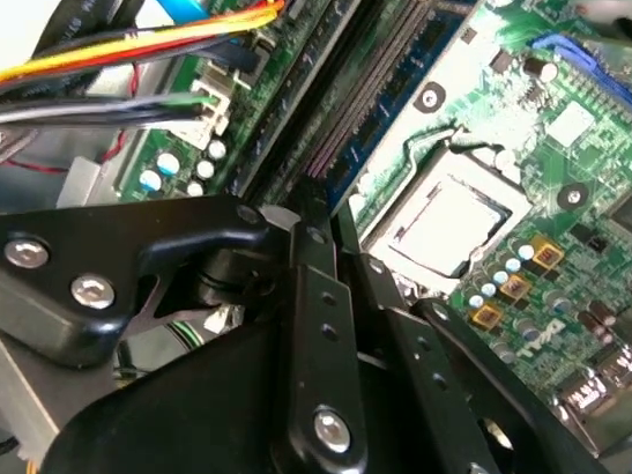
What gripper opening do I need for the processor socket near (460, 207)? I need it in cm. Reply in plain English.
5.4 cm wide.
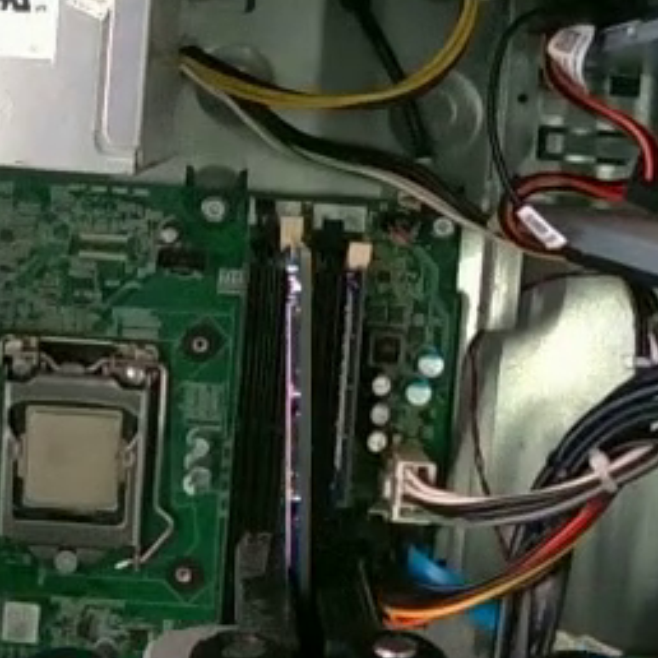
What gripper opening do I need for the CPU socket near (82, 399)? I need it in cm. Reply in plain English.
4.8 cm wide.
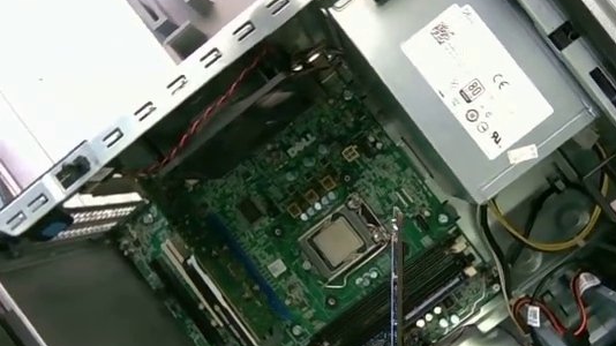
What gripper opening do I need for the white label near (457, 54)? I need it in cm. Reply in plain English.
4.2 cm wide.
